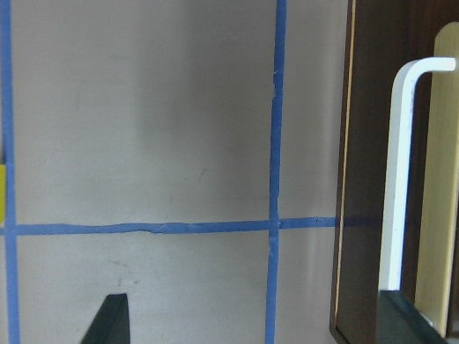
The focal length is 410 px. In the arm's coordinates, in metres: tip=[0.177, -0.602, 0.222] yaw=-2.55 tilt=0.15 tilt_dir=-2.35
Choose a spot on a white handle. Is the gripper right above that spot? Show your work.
White handle: pixel (399, 180)
Where the gripper would land: (197, 196)
Offset right in the picture ≈ 0.107 m
Offset up in the picture ≈ 0.033 m
Picture right, in the arm's axes = (cos(yaw), sin(yaw)) = (cos(-2.55), sin(-2.55)) = (-0.830, -0.558)
Picture up, in the arm's axes = (-sin(yaw), cos(yaw)) = (0.558, -0.830)
Move = offset right * picture right + offset up * picture up = 0.107 * (-0.830, -0.558) + 0.033 * (0.558, -0.830) = (-0.070, -0.087) m
New position = tip + move = (0.177, -0.602) + (-0.070, -0.087) = (0.107, -0.689) m
Distance to move = sqrt((-0.070)^2 + (-0.087)^2) = 0.112 m
Lined up (within 0.02 m)? 0.112 >= 0.02, so no
